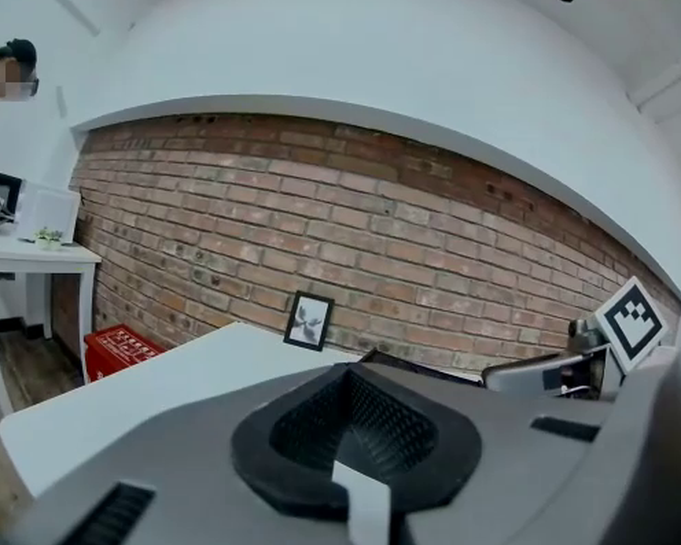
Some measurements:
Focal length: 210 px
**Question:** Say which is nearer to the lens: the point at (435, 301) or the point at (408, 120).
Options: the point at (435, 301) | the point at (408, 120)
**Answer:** the point at (408, 120)

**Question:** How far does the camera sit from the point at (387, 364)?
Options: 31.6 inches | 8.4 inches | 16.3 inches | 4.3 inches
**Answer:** 16.3 inches

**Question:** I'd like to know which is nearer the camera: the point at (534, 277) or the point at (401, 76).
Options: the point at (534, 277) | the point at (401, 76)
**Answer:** the point at (401, 76)

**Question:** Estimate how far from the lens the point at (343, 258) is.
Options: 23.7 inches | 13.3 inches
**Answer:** 23.7 inches

